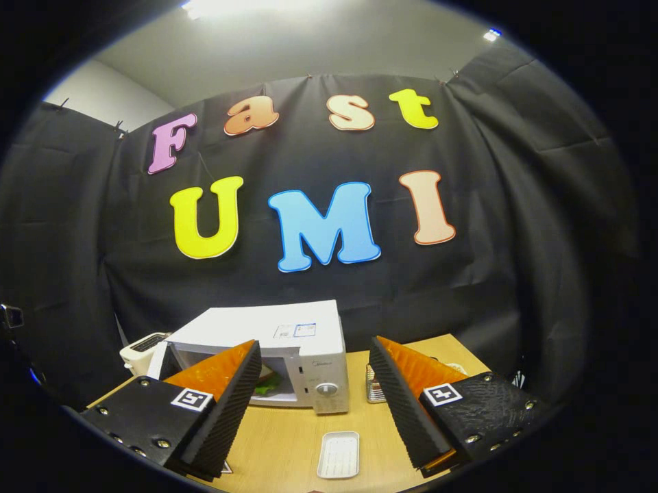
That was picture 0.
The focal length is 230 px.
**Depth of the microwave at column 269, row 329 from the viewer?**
44.4 centimeters

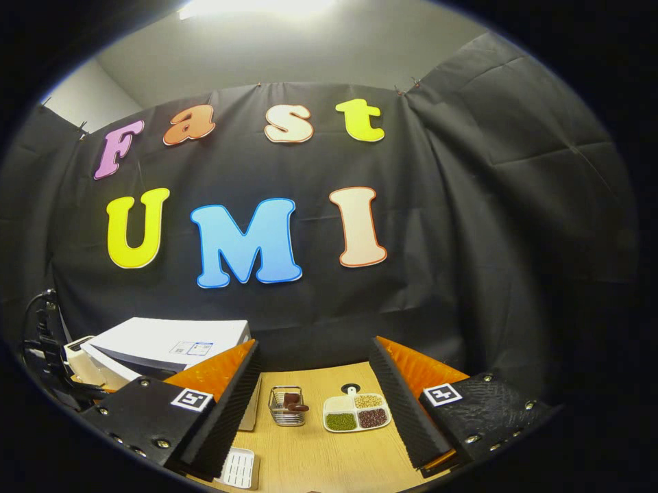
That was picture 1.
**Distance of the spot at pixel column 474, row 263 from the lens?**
62.4 centimeters

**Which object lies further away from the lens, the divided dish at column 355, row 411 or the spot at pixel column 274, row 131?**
the spot at pixel column 274, row 131

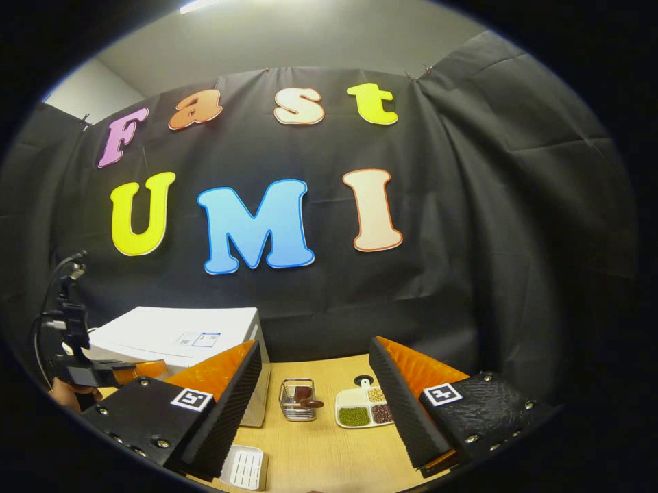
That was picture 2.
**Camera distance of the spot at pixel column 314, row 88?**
67.4 centimeters

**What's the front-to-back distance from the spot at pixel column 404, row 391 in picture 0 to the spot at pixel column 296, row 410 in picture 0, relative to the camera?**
31.5 centimeters

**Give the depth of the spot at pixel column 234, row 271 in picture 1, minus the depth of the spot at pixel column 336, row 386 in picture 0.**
29.1 centimeters

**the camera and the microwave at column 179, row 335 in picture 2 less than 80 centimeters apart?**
yes

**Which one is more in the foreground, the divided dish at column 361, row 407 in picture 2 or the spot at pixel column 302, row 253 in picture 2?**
the divided dish at column 361, row 407 in picture 2

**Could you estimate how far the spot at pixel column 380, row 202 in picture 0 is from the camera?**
72.7 centimeters

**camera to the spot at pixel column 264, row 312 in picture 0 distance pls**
55.8 centimeters

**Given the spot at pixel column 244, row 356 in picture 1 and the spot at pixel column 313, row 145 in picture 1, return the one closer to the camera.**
the spot at pixel column 244, row 356 in picture 1

